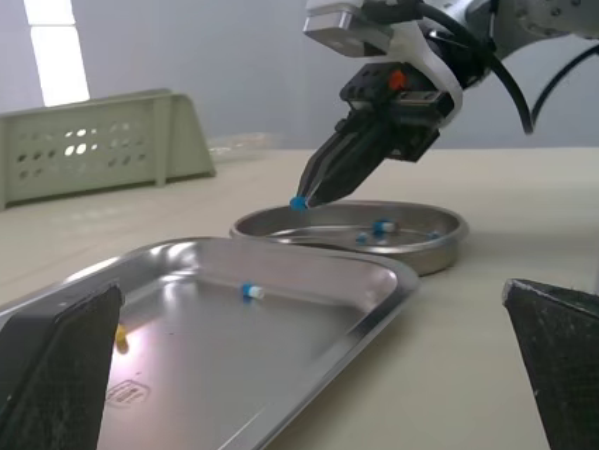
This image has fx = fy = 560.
Estimate the true distance between the spot at (380,47) and the spot at (10,409). Use millimetres.
318 mm
Tell me which of the spot at (137,191) and the spot at (380,47) is more distant from the lens.
the spot at (137,191)
What's the depth of the spot at (10,409) in this frame in millimetres?
58 mm
How far is the spot at (18,329) to the spot at (366,155) in millimetres?
324 mm
Looking at this photo, what's the depth of the spot at (18,329) in millimetres?
72 mm
